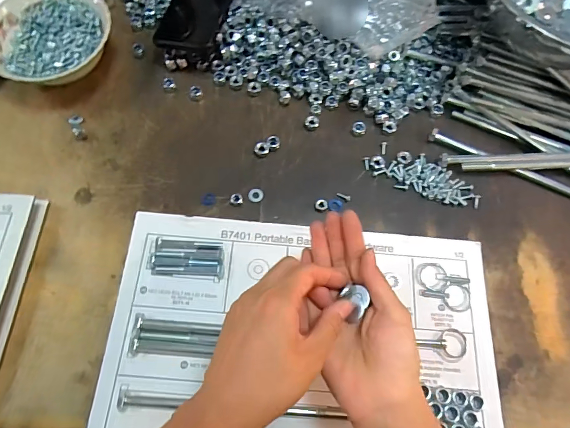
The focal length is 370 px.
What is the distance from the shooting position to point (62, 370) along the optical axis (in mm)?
355

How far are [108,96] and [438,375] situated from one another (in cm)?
49.9

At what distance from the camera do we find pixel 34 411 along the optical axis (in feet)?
1.12

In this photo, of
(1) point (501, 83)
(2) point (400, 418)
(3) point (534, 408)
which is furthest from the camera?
(1) point (501, 83)

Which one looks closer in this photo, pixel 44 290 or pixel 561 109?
pixel 44 290

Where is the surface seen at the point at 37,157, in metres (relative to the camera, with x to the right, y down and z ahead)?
(-0.288, -0.066, 0.433)

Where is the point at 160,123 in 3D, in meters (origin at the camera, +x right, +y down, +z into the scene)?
(-0.154, -0.111, 0.460)

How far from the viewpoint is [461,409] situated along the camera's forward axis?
1.131 feet

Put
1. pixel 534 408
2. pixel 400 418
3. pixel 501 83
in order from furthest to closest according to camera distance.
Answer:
pixel 501 83 > pixel 534 408 > pixel 400 418

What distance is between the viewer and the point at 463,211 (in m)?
0.43

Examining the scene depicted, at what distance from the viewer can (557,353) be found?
380 millimetres

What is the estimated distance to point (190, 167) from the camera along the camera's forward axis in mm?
437

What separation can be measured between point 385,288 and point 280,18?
37.5cm

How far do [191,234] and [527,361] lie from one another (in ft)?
1.21

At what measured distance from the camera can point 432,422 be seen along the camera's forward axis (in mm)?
258

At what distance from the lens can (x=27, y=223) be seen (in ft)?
1.26

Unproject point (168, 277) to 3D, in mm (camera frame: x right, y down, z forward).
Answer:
(-121, 66, 387)

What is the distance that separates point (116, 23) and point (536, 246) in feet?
1.97

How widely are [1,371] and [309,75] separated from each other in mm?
457

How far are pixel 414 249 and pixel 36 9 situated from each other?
54.8 centimetres

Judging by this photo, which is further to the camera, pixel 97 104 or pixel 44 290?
pixel 97 104

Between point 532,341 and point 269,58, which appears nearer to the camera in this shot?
point 532,341

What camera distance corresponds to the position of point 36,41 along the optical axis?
1.531ft
